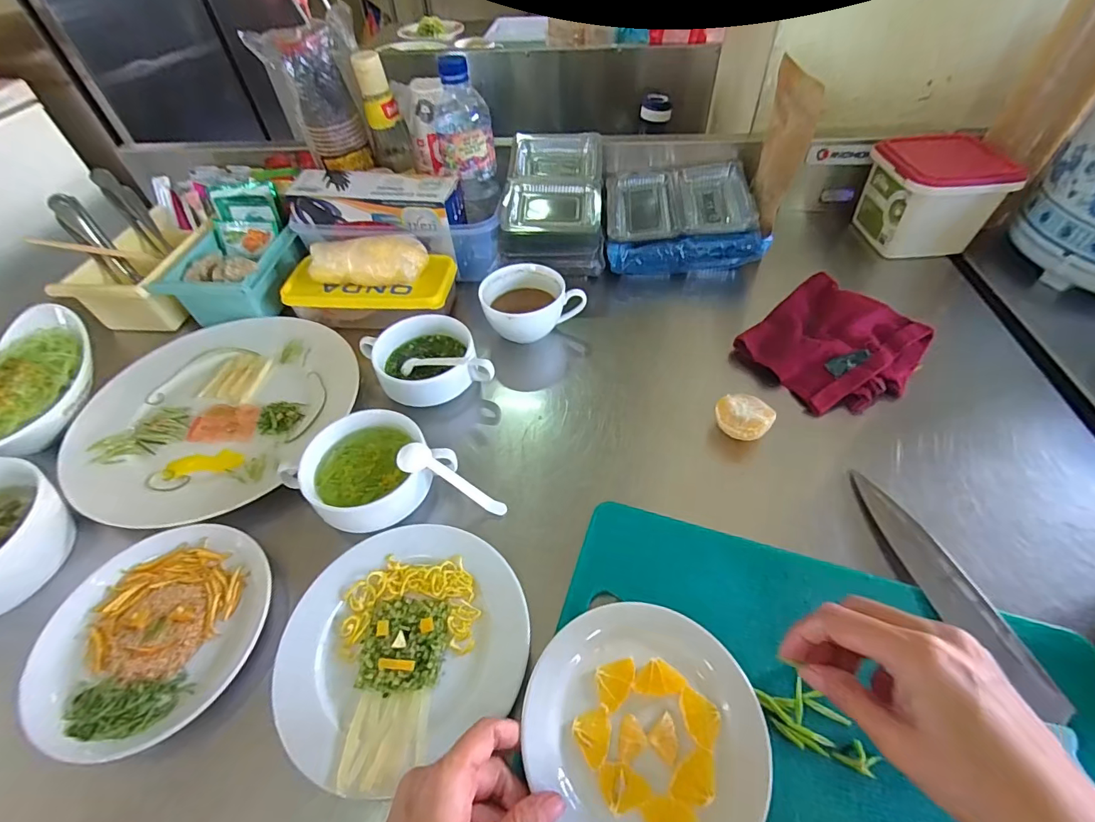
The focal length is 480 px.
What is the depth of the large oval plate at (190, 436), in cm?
49.9
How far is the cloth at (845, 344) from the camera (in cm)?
50.2
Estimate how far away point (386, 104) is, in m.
0.60
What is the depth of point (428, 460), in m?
0.40
